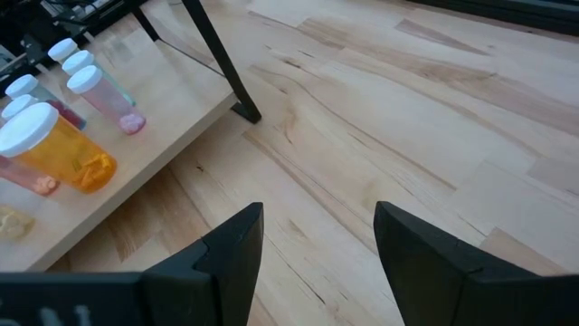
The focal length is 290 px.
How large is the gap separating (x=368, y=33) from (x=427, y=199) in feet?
0.688

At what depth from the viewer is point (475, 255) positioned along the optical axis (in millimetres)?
65

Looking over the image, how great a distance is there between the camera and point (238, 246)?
7.5 cm

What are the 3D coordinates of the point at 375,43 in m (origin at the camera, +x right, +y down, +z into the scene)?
(0.090, -0.127, 0.311)

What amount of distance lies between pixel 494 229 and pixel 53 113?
0.312 metres

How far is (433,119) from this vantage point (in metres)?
0.237

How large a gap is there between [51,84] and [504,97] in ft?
2.207

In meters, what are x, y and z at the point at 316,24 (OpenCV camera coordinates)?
(0.032, -0.173, 0.366)

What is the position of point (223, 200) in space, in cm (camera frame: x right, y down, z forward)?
(-5.7, 3.1, 25.5)

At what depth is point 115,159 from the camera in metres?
0.266

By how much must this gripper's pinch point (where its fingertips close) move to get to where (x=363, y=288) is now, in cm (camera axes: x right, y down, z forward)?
(3.5, 5.9, 7.5)

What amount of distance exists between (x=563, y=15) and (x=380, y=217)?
285 millimetres

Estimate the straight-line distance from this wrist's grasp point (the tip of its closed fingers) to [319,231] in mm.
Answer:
109

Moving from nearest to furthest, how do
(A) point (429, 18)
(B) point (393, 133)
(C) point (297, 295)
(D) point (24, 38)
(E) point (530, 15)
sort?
(C) point (297, 295) → (B) point (393, 133) → (E) point (530, 15) → (A) point (429, 18) → (D) point (24, 38)

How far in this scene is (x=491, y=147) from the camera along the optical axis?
0.210 metres

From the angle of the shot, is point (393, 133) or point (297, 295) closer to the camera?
point (297, 295)

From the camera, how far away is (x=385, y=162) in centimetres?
22.9

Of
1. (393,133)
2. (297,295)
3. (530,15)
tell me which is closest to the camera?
(297,295)

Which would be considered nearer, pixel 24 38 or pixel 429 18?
pixel 429 18

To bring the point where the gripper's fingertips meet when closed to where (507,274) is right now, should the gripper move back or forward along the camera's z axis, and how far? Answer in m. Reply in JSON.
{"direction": "back", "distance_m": 0.053}

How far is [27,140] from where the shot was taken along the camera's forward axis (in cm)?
19.9

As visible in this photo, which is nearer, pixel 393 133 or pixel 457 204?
pixel 457 204

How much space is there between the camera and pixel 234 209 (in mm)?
246

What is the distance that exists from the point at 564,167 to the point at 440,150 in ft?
0.238

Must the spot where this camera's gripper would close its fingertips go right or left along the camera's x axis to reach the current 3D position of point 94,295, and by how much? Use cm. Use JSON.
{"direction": "left", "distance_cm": 3.5}

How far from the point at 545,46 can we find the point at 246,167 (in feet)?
0.897

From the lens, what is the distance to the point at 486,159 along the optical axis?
20.6 cm
